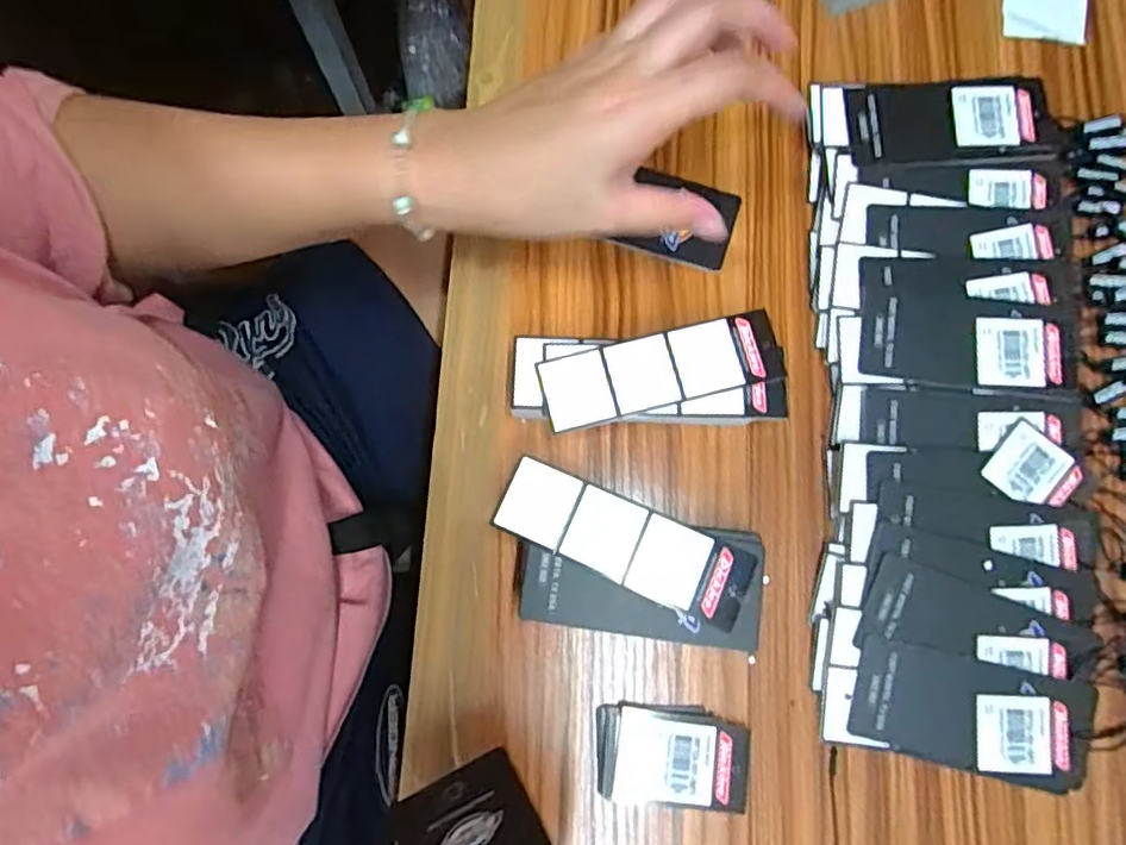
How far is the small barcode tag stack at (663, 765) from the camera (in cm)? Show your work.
Edges: (595, 752), (749, 763)
Real span ≈ 7.3 cm
Apparent span = √((749 - 595)² + (763 - 752)²) = 154 px
Focal length ≈ 690 px
Distance from the camera = focal length · real span / apparent span = 690 · 7.3 / 154 = 32.7 cm
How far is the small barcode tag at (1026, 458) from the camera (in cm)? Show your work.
Edges: (997, 446), (1070, 499)
Real span ≈ 4.4 cm
Apparent span = √((1070 - 997)² + (499 - 446)²) = 90 px
Distance from the camera = focal length · real span / apparent span = 690 · 4.4 / 90 = 33.7 cm
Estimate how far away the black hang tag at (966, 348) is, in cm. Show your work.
Edges: (858, 333), (1076, 354)
Real span ≈ 11.2 cm
Apparent span = √((1076 - 858)² + (354 - 333)²) = 219 px
Distance from the camera = focal length · real span / apparent span = 690 · 11.2 / 219 = 35.3 cm
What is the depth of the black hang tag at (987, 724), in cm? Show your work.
Edges: (853, 688), (1089, 743)
Real span ≈ 11.4 cm
Apparent span = √((1089 - 853)² + (743 - 688)²) = 242 px
Distance from the camera = focal length · real span / apparent span = 690 · 11.4 / 242 = 32.5 cm
